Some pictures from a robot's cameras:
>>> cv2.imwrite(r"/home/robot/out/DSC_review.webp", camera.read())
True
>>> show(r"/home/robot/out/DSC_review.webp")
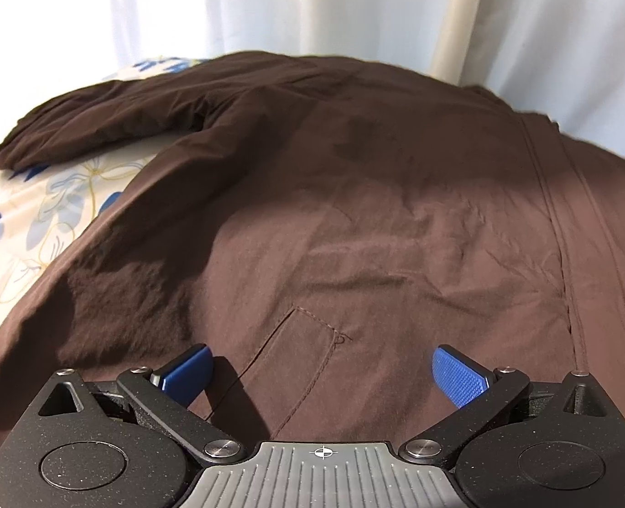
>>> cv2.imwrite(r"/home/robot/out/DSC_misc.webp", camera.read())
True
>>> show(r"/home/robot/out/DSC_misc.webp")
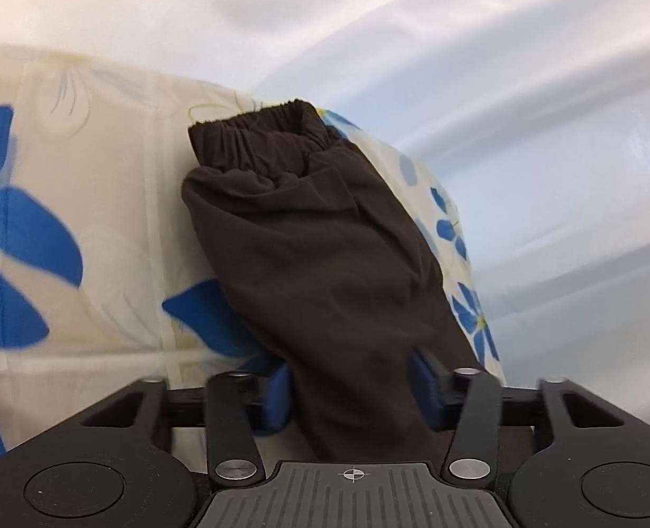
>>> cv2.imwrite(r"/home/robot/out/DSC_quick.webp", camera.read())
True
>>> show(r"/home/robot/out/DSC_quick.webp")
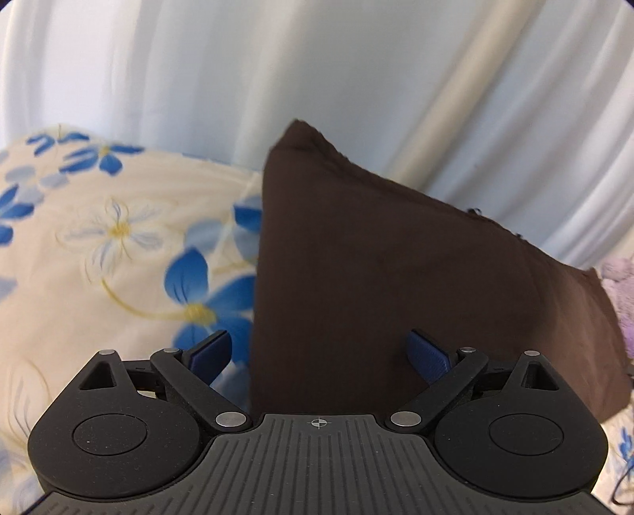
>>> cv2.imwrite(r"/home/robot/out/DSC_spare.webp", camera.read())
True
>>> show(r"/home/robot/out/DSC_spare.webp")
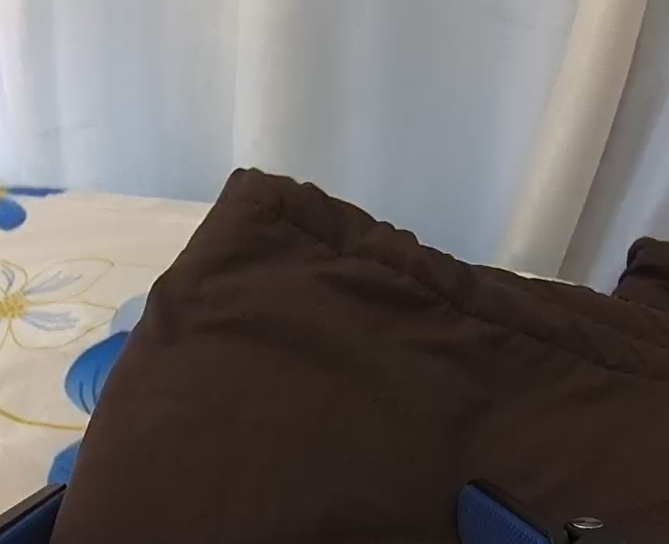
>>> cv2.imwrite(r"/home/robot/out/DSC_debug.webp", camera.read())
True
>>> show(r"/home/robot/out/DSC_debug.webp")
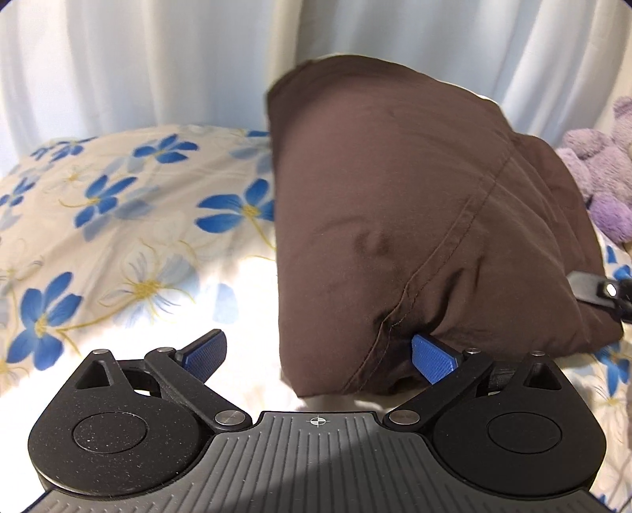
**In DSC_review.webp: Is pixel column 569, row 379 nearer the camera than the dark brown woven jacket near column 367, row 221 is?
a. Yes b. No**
a. Yes

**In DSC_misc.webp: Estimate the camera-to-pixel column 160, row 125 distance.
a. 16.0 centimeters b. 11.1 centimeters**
a. 16.0 centimeters

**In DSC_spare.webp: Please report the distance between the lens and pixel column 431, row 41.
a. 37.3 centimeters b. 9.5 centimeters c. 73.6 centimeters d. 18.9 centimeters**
a. 37.3 centimeters

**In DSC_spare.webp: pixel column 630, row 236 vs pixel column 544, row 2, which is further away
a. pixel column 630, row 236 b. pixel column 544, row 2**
a. pixel column 630, row 236

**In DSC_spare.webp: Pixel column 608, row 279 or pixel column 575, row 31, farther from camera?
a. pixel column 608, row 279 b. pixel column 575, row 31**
a. pixel column 608, row 279

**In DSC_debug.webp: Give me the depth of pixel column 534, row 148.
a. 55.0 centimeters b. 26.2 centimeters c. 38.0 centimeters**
b. 26.2 centimeters

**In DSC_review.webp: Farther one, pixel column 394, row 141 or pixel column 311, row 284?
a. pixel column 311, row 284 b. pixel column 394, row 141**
b. pixel column 394, row 141

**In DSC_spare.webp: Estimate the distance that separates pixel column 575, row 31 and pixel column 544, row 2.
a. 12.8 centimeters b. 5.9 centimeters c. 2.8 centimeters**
c. 2.8 centimeters

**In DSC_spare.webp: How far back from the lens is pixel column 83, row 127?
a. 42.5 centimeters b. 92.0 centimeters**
a. 42.5 centimeters

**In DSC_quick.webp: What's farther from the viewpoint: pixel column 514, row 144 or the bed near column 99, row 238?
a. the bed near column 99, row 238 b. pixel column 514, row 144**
b. pixel column 514, row 144

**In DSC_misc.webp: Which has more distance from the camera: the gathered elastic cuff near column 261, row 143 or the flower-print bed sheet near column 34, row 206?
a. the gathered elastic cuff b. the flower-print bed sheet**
a. the gathered elastic cuff

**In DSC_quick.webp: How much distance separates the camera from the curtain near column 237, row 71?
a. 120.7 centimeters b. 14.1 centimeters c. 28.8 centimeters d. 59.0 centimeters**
c. 28.8 centimeters

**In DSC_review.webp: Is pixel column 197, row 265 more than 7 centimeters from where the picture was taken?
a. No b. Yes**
b. Yes

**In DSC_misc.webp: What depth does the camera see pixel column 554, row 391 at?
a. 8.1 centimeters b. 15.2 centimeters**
a. 8.1 centimeters

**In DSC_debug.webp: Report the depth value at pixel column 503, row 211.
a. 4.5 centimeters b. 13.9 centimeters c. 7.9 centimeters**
b. 13.9 centimeters

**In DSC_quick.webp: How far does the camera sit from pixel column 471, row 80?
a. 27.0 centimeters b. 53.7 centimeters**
a. 27.0 centimeters

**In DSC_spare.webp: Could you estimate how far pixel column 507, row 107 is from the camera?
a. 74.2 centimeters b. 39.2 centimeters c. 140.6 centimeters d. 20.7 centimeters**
b. 39.2 centimeters

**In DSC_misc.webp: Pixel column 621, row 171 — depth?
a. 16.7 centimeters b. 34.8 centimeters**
b. 34.8 centimeters

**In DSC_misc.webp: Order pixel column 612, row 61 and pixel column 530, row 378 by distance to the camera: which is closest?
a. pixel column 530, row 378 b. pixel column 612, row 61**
b. pixel column 612, row 61

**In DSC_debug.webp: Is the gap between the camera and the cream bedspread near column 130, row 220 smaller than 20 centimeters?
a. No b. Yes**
a. No

